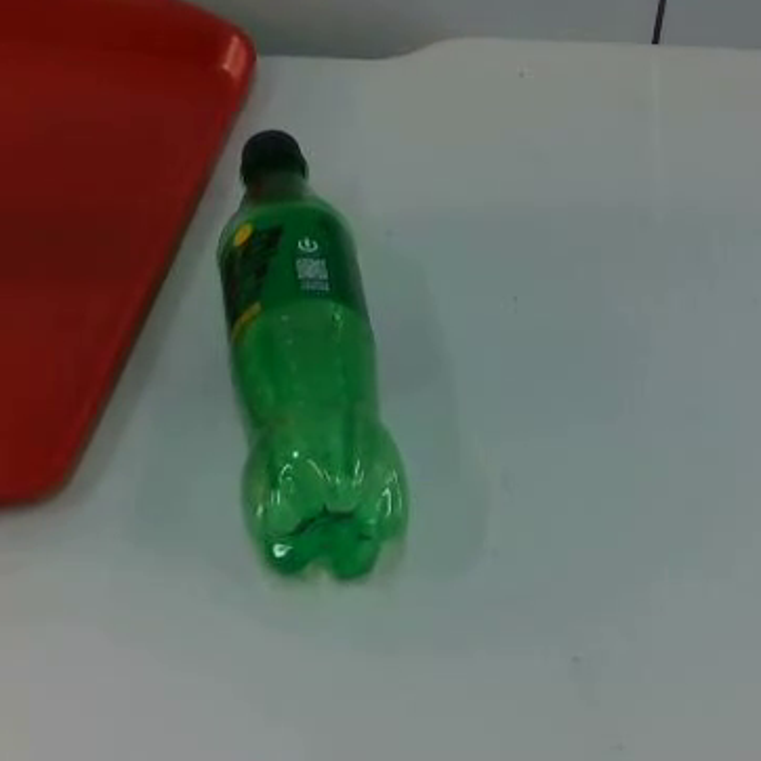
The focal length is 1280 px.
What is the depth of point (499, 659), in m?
0.463
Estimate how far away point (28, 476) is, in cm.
51.5
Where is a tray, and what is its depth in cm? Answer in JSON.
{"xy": [59, 112], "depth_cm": 68.4}
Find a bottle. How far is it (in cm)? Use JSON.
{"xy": [326, 490], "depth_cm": 45.7}
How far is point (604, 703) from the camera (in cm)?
45.0
